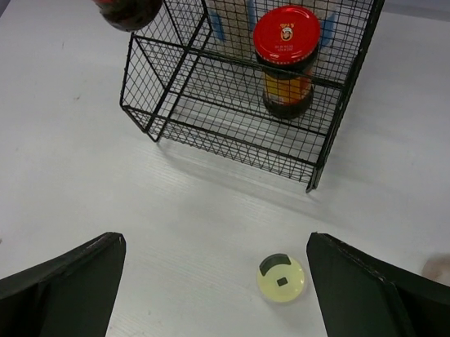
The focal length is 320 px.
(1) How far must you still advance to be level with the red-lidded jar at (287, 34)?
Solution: approx. 24.4 cm
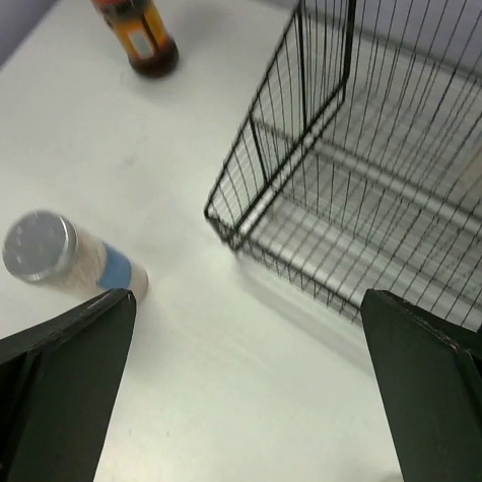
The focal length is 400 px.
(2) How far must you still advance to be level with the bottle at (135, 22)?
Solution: approx. 39.8 cm
